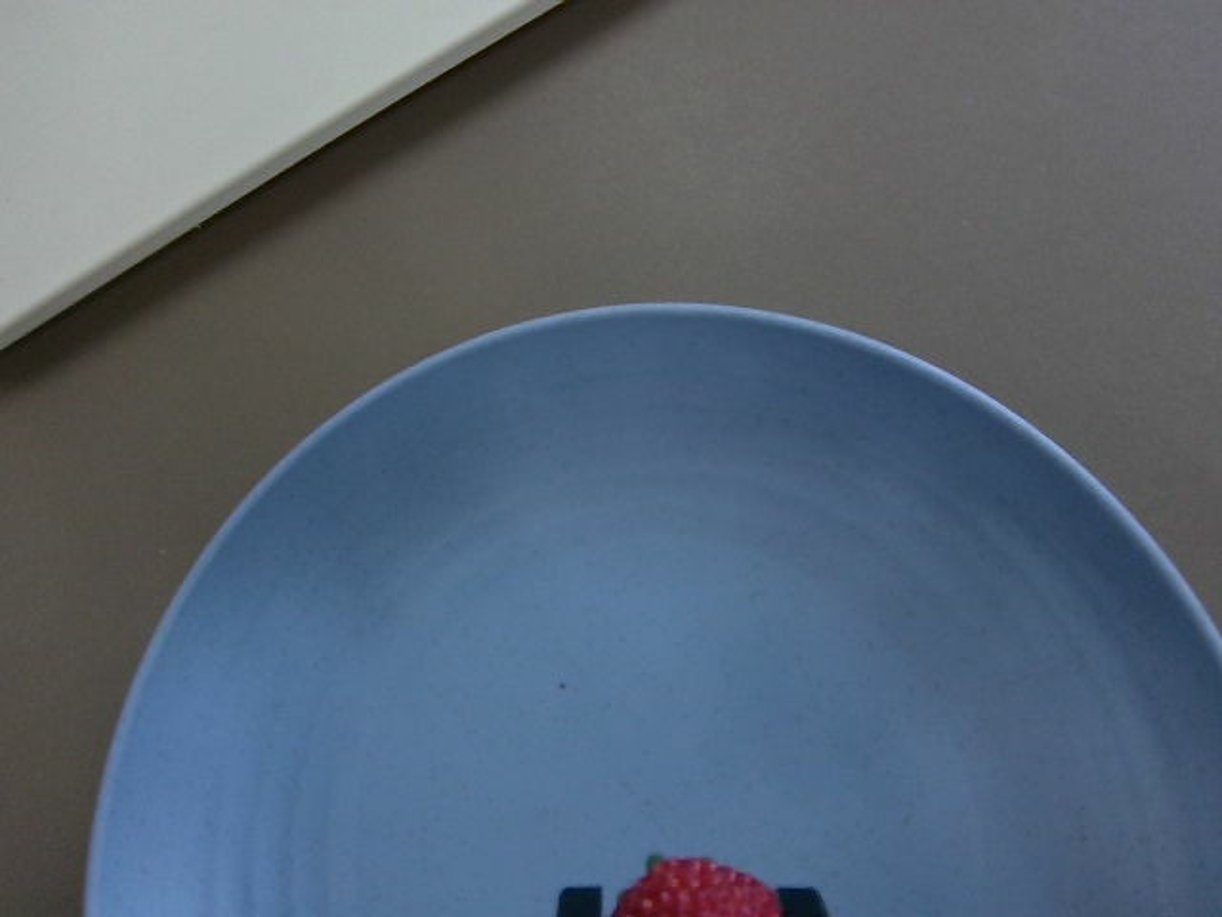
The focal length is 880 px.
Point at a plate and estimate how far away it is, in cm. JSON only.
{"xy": [671, 572], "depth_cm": 20.1}
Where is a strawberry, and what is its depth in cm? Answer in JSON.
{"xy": [697, 891], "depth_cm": 13.9}
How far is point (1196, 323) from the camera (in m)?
0.198
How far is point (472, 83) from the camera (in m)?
0.248
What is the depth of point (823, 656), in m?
0.192
